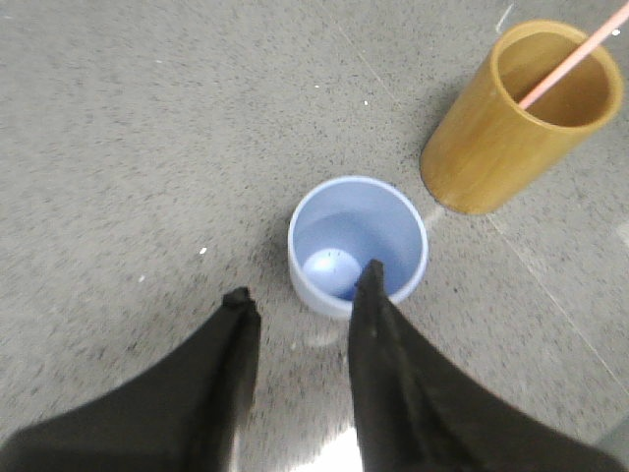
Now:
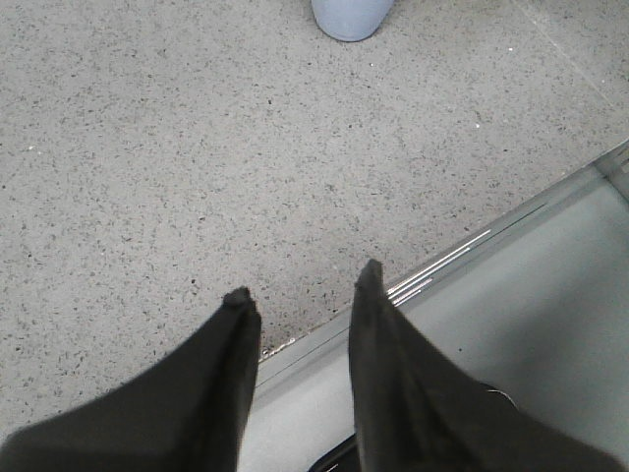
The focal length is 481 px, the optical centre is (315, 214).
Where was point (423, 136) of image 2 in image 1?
hidden
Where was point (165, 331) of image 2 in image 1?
out of view
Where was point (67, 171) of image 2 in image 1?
out of view
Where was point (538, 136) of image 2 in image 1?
hidden
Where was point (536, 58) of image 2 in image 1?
[533, 320]
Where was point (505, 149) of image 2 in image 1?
hidden
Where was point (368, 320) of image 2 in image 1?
on the gripper
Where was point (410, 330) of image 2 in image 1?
on the gripper
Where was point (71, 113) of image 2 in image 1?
hidden
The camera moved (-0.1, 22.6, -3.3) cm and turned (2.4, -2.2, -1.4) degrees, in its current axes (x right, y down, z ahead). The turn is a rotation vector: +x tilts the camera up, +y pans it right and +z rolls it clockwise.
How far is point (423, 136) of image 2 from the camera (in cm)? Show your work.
Same point in image 1: hidden, so can't triangulate
Depth ≈ 35.5 cm
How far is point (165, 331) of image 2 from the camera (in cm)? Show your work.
Same point in image 1: out of view, so can't triangulate
Depth ≈ 28.8 cm
